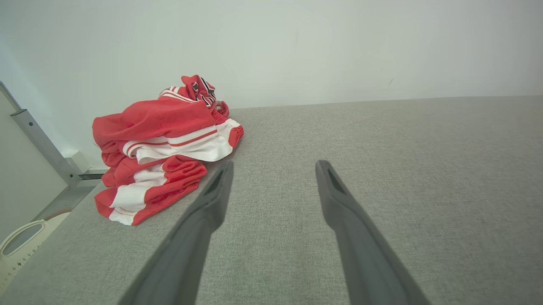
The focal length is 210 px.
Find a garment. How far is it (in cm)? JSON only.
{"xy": [165, 140], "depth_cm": 26.0}
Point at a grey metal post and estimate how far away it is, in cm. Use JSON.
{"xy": [43, 144], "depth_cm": 68.6}
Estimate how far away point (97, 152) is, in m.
0.805
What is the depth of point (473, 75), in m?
0.557
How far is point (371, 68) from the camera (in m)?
0.573
